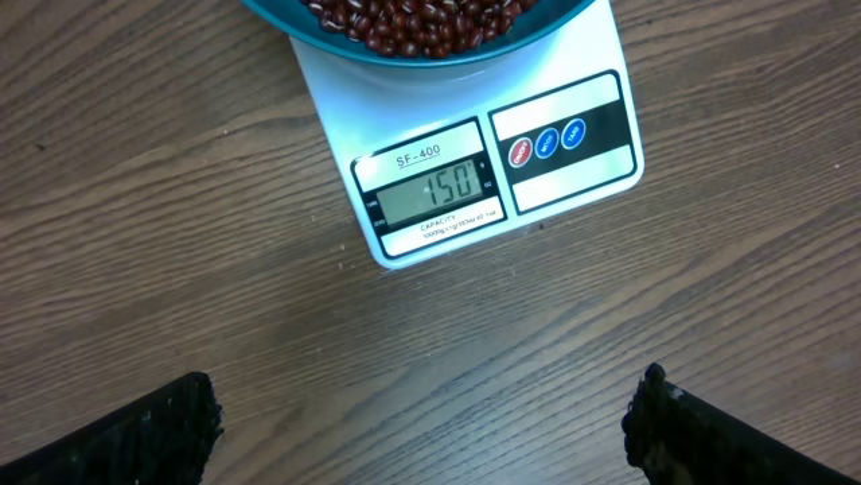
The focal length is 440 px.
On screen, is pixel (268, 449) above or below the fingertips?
below
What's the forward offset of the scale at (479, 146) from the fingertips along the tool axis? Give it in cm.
15.0
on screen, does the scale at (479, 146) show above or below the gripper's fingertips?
above
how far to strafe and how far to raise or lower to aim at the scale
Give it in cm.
right 2.4 and up 1.9
